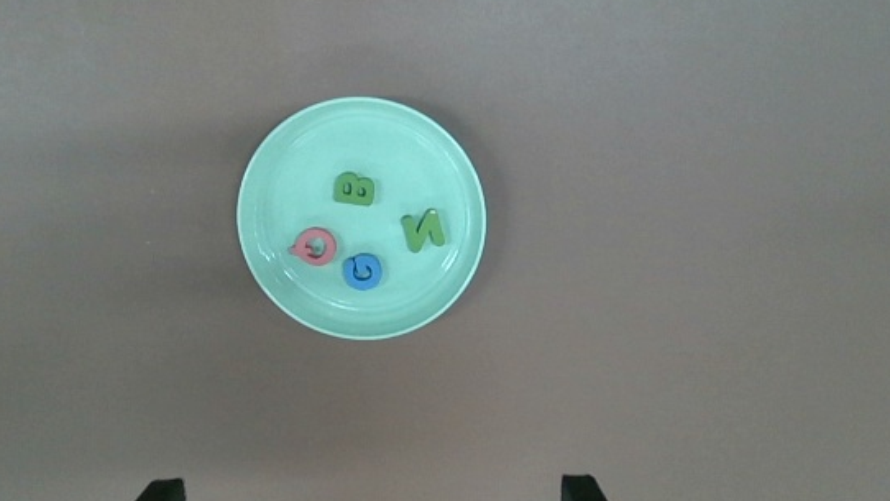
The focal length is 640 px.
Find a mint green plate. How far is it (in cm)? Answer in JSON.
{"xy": [367, 171], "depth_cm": 51.7}
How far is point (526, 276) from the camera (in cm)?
54.1
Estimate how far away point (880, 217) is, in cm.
51.7
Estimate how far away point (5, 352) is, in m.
0.58
